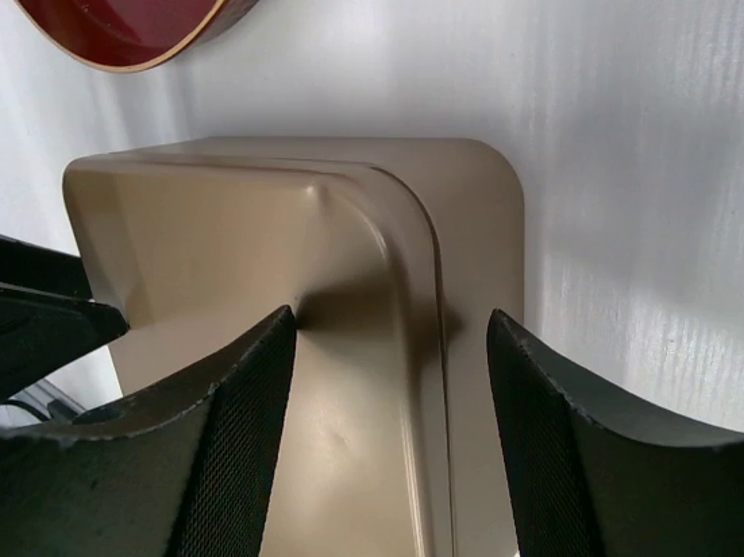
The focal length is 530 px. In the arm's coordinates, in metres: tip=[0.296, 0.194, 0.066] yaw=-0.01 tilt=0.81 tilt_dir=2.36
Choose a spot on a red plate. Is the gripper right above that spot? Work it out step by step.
Red plate: at (123, 2)
Where the gripper would land: (390, 322)
Gap right in the picture ≈ -0.206 m
Gap up in the picture ≈ 0.100 m
Picture right, in the arm's axes = (cos(yaw), sin(yaw)) = (cos(-0.01), sin(-0.01)) = (1.000, -0.010)
Picture up, in the arm's axes = (-sin(yaw), cos(yaw)) = (0.010, 1.000)
Move = gap right * picture right + gap up * picture up = -0.206 * (1.000, -0.010) + 0.100 * (0.010, 1.000) = (-0.205, 0.102) m
New position = tip + move = (0.296, 0.194) + (-0.205, 0.102) = (0.091, 0.296) m
Distance to move = sqrt((-0.205)^2 + 0.102^2) = 0.229 m
Lined up (within 0.02 m)? 0.229 >= 0.02, so no
